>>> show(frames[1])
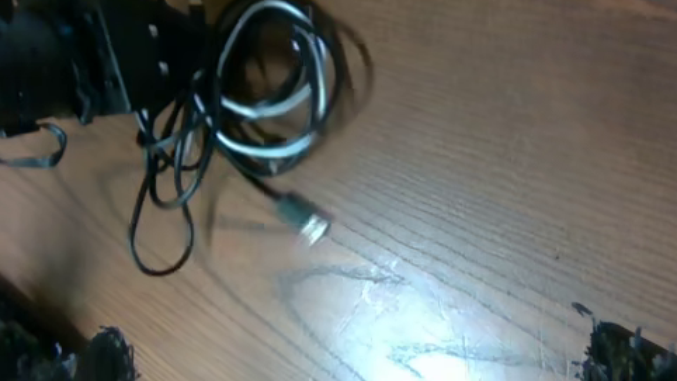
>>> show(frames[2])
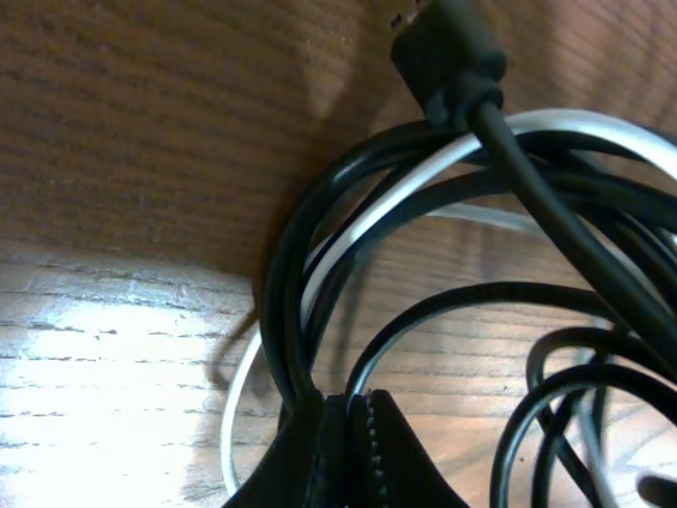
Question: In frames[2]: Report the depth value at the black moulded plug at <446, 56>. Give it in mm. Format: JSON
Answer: {"value_mm": 81}

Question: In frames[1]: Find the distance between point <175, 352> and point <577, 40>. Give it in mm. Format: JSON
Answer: {"value_mm": 362}

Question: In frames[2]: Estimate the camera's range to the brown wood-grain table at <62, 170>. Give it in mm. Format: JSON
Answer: {"value_mm": 81}

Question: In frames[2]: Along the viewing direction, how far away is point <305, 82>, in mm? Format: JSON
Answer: {"value_mm": 94}

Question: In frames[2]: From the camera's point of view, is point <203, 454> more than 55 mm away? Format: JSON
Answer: {"value": true}

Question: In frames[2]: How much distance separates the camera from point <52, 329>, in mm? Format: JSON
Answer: {"value_mm": 91}

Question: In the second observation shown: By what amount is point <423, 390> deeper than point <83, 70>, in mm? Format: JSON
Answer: {"value_mm": 77}

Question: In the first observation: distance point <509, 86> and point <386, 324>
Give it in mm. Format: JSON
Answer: {"value_mm": 160}

